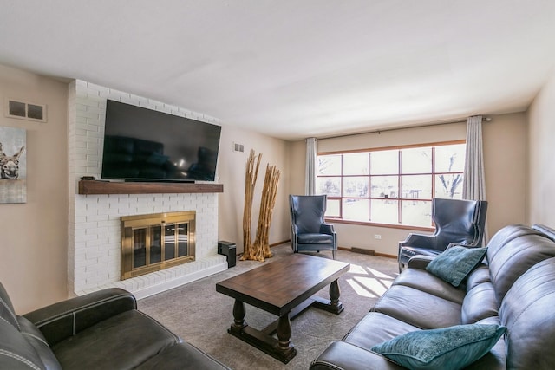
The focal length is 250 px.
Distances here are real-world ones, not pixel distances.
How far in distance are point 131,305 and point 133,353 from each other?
50cm

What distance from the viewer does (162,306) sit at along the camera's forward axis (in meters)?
2.72

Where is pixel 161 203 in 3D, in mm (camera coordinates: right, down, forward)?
(-1572, 247, 3422)

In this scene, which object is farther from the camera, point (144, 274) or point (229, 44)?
point (144, 274)

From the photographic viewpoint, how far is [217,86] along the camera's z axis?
2762 millimetres

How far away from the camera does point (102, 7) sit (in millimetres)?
1557

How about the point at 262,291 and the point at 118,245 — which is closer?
the point at 262,291

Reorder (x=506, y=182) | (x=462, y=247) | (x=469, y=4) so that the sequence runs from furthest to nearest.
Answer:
(x=506, y=182), (x=462, y=247), (x=469, y=4)

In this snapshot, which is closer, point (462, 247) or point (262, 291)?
point (262, 291)

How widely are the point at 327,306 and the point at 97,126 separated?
3.17 metres

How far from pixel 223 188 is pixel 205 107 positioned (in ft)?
4.45

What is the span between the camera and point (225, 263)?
3.89 metres

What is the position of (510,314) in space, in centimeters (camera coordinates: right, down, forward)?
(101, 56, 109)

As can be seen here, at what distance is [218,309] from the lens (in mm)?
2623

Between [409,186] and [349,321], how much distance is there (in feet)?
10.0

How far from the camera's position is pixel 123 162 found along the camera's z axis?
2.91 m

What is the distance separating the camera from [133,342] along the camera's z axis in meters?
1.29

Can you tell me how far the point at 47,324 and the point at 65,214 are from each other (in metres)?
1.86

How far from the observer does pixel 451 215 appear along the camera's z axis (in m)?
3.46

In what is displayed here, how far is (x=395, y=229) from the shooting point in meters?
4.57

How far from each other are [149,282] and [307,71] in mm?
2968

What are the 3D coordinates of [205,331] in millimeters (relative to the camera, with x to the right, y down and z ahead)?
(-634, 1299, 2234)

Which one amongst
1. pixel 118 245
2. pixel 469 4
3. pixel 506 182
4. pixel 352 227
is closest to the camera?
pixel 469 4
